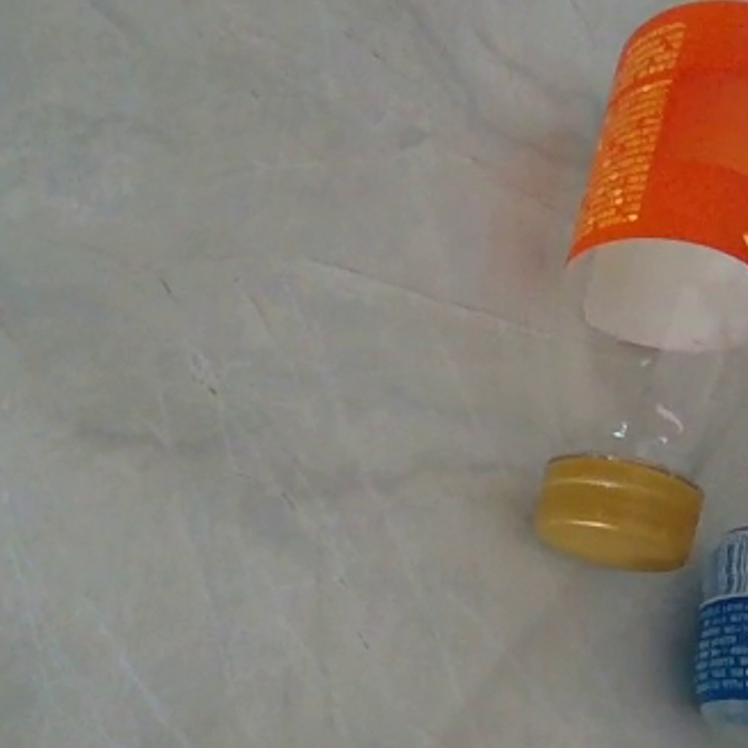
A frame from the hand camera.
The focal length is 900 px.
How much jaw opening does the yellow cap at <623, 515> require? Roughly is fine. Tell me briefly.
I'd put it at 4 cm.
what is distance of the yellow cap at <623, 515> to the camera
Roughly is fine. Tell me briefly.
About 21 cm.
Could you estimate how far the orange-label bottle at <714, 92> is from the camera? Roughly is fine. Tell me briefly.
About 23 cm.
